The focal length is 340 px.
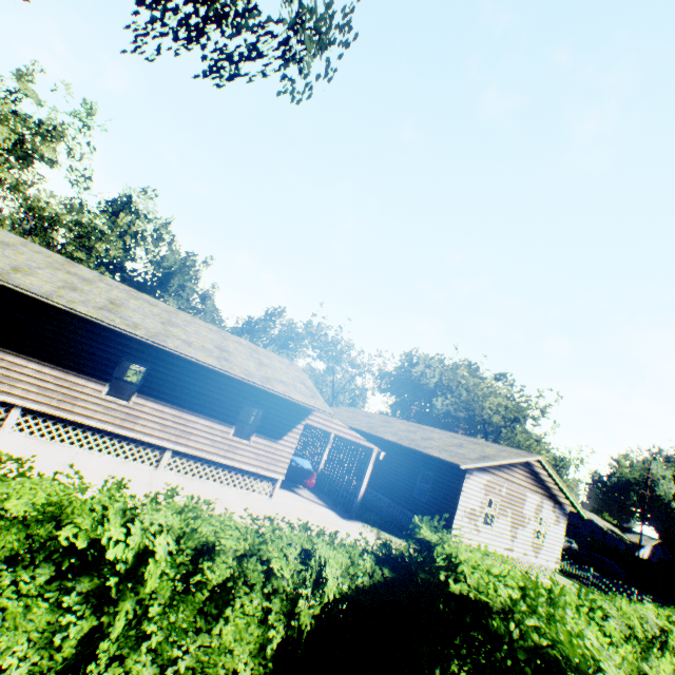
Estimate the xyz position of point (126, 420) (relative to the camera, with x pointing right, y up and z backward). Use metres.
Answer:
(-7.97, -3.12, -12.72)

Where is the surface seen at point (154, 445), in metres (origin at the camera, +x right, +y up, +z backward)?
(-7.17, -4.23, -13.22)

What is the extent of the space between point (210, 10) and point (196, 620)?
511 inches

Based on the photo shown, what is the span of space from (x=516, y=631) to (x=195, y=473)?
14.2m

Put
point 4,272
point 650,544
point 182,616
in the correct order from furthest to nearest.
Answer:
1. point 650,544
2. point 4,272
3. point 182,616

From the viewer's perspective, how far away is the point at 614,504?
77062 mm

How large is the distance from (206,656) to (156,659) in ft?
1.88

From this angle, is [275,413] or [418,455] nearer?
[275,413]

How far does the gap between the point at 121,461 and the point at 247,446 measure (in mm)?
4667

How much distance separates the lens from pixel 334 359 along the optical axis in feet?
193

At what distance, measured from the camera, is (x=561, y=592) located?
3.84 m

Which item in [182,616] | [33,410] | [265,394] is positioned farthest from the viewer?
[265,394]

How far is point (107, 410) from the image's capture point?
1245 cm

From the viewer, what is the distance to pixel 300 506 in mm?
15930

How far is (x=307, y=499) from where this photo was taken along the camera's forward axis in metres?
17.9

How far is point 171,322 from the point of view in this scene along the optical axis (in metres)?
15.5

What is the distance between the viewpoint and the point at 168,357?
13.5 m

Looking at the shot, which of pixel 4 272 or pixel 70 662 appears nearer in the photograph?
pixel 70 662

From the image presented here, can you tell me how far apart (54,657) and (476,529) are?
18.9 m

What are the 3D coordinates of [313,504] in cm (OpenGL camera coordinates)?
(-122, -858, -1731)

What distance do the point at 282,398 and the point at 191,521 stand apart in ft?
37.8

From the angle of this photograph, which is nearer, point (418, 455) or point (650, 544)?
point (418, 455)

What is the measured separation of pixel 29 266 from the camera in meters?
12.5
